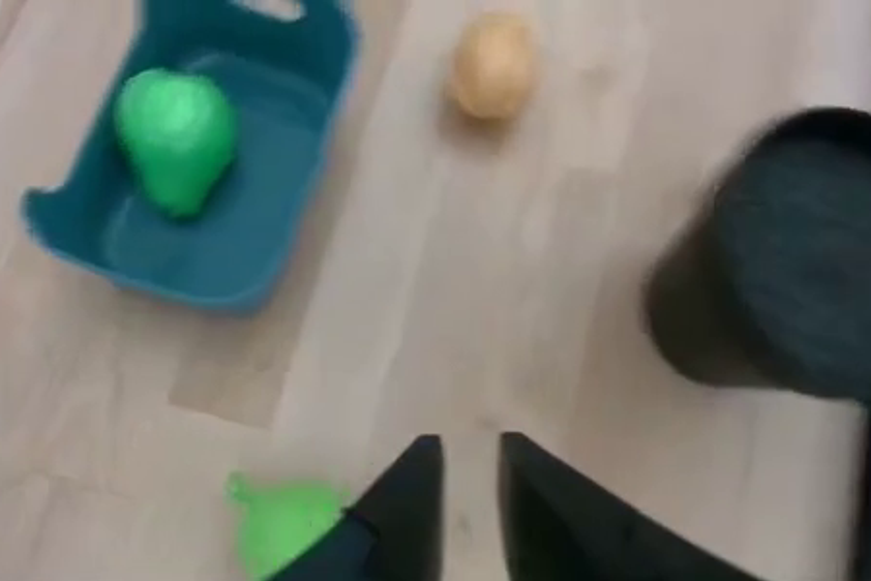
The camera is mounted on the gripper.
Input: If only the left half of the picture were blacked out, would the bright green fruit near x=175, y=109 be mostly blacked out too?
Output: yes
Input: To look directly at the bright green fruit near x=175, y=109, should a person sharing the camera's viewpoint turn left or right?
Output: left
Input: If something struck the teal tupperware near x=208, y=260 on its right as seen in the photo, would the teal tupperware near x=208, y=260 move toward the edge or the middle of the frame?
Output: the edge
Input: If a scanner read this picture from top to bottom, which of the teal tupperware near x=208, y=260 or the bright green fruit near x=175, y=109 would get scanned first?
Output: the bright green fruit
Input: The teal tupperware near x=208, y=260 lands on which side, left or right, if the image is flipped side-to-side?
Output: right
